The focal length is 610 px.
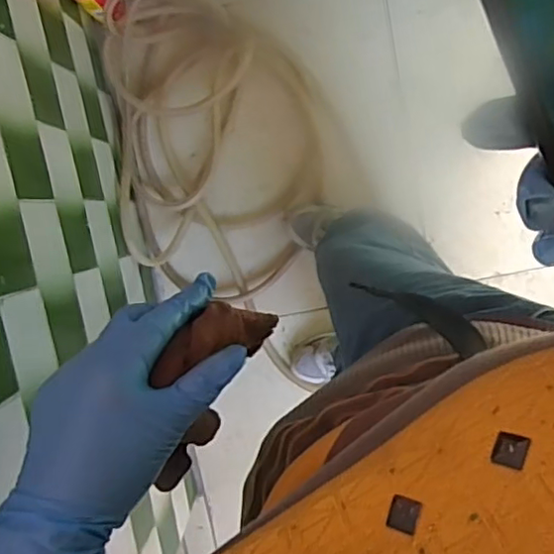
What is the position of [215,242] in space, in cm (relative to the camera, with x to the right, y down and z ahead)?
(-12.2, -7.0, 125.4)

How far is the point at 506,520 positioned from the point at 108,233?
975 millimetres

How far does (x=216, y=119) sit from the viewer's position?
121.1 centimetres

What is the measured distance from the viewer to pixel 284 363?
4.250 ft

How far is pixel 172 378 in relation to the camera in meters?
0.31

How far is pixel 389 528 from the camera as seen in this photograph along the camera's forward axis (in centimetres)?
18.4

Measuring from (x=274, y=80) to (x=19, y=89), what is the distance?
21.67 inches

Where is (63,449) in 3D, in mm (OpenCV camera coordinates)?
(-102, 84, 297)

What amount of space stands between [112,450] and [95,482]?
0.02m

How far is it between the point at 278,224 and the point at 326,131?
0.712ft

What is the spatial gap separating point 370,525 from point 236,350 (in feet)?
0.47

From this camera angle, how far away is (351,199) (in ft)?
4.22

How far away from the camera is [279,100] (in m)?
1.23

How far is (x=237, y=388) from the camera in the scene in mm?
1327

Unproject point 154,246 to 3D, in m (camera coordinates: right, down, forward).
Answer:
(-0.253, -0.063, 1.280)

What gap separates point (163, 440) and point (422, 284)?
0.30m

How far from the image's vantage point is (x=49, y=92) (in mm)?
911

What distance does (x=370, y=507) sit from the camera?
0.19 m
